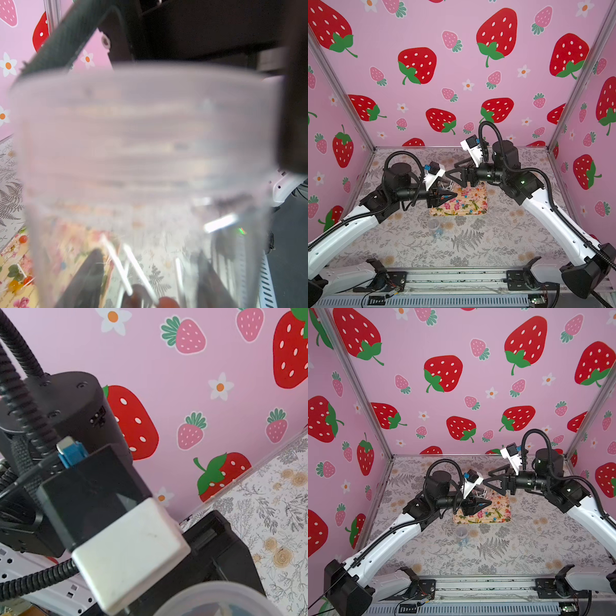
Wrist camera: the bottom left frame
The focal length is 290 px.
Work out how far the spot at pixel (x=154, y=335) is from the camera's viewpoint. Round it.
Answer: 63cm
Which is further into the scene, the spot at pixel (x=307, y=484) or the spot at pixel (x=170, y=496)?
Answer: The spot at pixel (x=170, y=496)
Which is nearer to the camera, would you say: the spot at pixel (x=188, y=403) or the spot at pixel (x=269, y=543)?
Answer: The spot at pixel (x=269, y=543)
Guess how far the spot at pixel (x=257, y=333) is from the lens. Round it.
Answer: 64cm
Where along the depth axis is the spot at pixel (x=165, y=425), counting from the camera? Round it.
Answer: 72cm
